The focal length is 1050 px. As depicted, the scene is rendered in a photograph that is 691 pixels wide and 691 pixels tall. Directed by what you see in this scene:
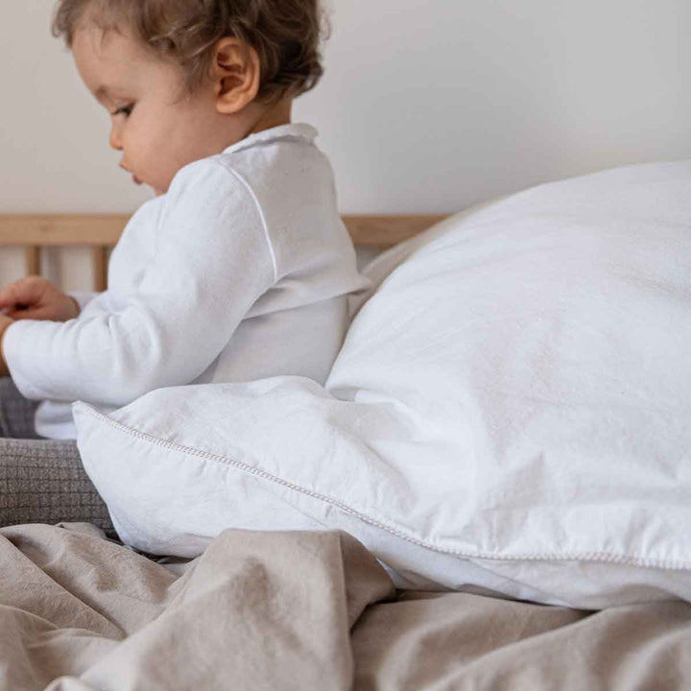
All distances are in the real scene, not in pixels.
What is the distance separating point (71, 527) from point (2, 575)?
0.14 m

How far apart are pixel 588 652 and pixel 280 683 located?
0.18 m

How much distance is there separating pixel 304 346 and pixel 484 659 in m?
0.45

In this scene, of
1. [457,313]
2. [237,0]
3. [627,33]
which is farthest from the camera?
[627,33]

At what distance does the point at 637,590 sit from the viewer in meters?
0.65

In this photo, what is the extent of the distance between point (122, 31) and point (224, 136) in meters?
0.13

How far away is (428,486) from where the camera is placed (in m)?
0.69

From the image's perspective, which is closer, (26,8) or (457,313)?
(457,313)

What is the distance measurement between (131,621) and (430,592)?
0.20 meters

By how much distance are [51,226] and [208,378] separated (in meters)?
0.47

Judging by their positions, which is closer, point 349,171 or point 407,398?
point 407,398

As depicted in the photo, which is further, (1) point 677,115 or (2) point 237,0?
(1) point 677,115

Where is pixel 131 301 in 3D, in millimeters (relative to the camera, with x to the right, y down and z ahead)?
(-190, -39, 929)

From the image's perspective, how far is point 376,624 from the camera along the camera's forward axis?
2.05 feet

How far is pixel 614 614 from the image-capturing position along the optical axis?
0.64 metres

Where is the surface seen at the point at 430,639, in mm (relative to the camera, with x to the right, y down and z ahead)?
(48, 167, 594)

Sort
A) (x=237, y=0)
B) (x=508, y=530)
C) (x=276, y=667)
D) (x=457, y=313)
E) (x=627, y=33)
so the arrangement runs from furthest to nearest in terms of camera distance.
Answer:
(x=627, y=33) > (x=237, y=0) > (x=457, y=313) > (x=508, y=530) > (x=276, y=667)

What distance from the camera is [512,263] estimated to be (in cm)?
83

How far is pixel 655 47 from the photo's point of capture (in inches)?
48.9

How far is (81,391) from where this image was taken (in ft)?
3.09

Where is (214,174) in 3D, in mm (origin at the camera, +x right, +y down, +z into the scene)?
(-116, -152, 932)

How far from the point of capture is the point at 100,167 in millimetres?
1362

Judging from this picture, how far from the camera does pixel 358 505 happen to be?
689 mm
